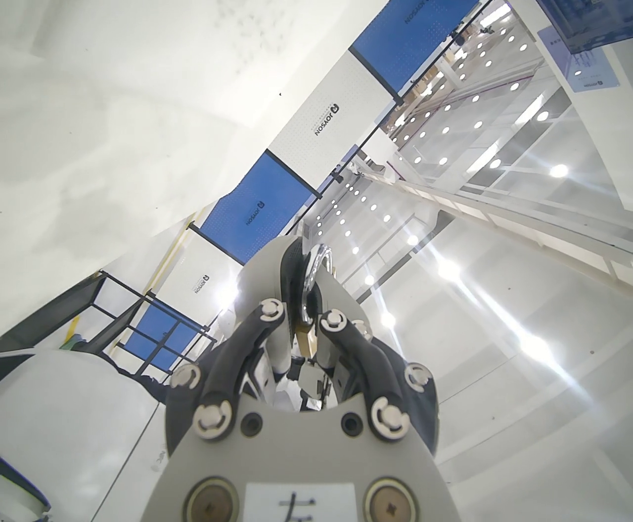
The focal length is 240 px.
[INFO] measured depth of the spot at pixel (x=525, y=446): 5.2 meters
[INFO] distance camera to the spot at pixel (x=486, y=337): 6.8 meters
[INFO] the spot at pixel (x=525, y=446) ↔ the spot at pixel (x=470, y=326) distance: 3.2 meters
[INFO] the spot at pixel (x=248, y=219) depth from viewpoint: 3.4 meters
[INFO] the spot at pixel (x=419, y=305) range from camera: 8.6 meters
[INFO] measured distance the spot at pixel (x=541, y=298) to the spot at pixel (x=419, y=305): 3.5 meters
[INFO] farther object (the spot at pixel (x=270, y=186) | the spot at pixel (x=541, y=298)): the spot at pixel (x=541, y=298)
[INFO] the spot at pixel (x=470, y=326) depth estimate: 7.2 meters
